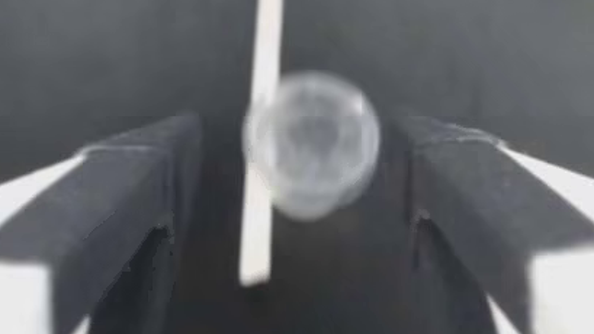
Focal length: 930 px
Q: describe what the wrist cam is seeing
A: A blurry view of a clear, round, cup-like object between two gripper fingers, overlapping a white strip on a dark surface.
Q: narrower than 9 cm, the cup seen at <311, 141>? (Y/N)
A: Y
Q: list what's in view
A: clear round object, white strip, two gripper fingers, dark surface
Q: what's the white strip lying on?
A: a dark surface
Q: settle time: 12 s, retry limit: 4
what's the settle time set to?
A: The settle time is 12 s.
